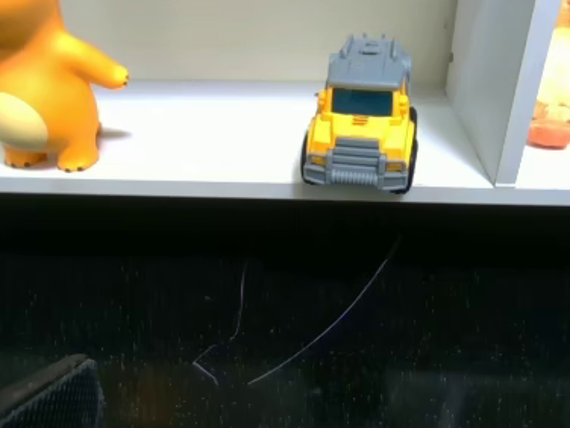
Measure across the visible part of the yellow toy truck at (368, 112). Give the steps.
Real size: about 5.3 cm
Edges: (319, 107), (415, 118)
Size in pixels = sqrt((415 - 319)^2 + (118 - 107)^2) = 97 px
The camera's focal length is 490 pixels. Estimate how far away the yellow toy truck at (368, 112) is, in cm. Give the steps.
Depth = focal length * real size / size in pixels = 490 * 5.3 / 97 = 26.8 cm
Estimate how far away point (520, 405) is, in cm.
27.3
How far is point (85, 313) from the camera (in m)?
0.339
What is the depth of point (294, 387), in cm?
28.5
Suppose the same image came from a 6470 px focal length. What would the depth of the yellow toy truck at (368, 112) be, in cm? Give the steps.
Depth = focal length * real size / size in pixels = 6470 * 5.3 / 97 = 353.5 cm
